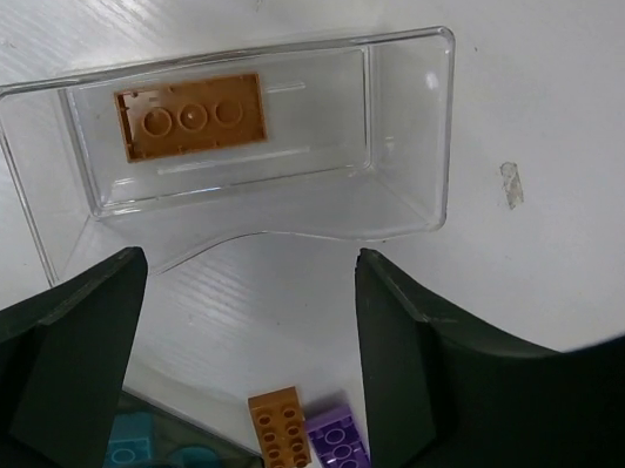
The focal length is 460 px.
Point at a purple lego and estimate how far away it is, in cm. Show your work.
Pixel: (342, 445)
Edges: (316, 455), (359, 438)
Apparent size = sqrt((359 - 316)**2 + (455 - 438)**2) = 46 px
Real size ~ 2.9 cm
Depth = focal length * real size / apparent size = 460 * 2.9 / 46 = 29.0 cm
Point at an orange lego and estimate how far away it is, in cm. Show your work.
Pixel: (280, 432)
Edges: (257, 438), (303, 425)
Apparent size = sqrt((303 - 257)**2 + (438 - 425)**2) = 48 px
Real size ~ 3.0 cm
Depth = focal length * real size / apparent size = 460 * 3.0 / 48 = 28.8 cm
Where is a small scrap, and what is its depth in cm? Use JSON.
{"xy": [512, 185], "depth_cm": 26.3}
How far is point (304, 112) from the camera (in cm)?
22.9
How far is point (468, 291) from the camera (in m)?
0.287
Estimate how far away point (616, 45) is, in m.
0.239
